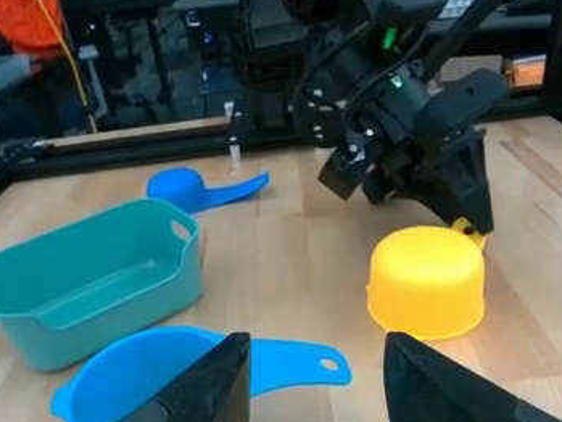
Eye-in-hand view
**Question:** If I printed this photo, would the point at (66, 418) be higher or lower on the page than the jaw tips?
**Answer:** lower

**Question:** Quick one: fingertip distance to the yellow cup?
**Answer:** 25.0 cm

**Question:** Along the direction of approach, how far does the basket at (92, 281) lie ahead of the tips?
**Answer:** 30.7 cm

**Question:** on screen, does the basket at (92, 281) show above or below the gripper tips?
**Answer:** above

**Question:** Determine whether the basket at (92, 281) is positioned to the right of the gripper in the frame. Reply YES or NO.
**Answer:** NO

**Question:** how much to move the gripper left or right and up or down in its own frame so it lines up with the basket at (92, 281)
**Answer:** 15.7 cm to the left, 10.9 cm down

